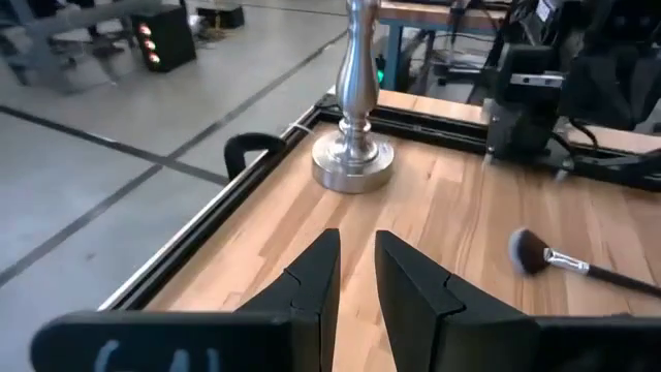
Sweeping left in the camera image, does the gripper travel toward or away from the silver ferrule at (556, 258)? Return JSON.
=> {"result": "away from"}
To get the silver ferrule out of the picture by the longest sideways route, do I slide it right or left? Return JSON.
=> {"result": "left"}
